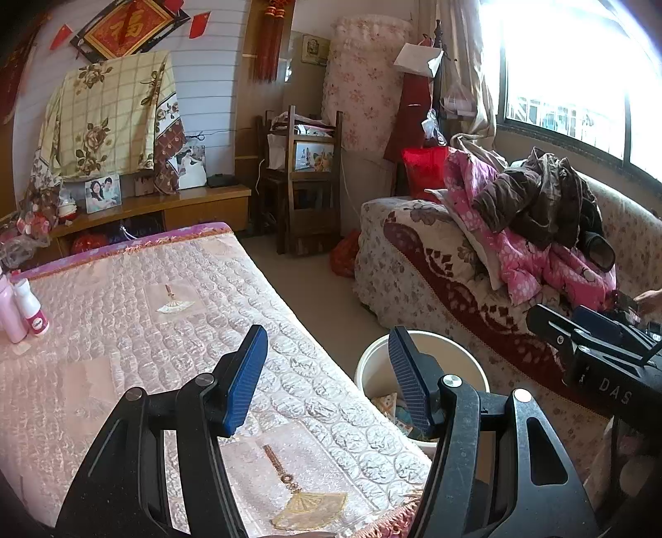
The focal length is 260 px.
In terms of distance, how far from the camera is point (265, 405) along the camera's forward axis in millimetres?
258

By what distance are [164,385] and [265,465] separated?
16.4 cm

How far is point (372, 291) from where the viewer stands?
41.89 inches

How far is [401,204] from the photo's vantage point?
2.815 feet

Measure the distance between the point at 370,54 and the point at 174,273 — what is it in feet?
5.737

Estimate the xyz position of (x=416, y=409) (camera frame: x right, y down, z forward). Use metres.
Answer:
(0.031, 0.049, 0.076)

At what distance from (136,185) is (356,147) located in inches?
58.24

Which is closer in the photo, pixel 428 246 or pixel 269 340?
pixel 269 340

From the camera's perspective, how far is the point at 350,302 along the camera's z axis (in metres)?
1.213

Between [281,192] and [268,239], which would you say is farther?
[268,239]

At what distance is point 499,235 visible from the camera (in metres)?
0.580

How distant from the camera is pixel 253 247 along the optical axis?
1.655 m

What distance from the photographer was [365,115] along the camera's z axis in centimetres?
146.5

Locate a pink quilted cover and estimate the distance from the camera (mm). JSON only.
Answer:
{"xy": [124, 331], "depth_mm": 314}

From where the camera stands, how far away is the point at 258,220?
1.774m

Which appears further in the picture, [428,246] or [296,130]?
[296,130]

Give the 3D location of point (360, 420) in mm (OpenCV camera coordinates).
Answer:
(38, 169, 250)

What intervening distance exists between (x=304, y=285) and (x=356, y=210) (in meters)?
0.668
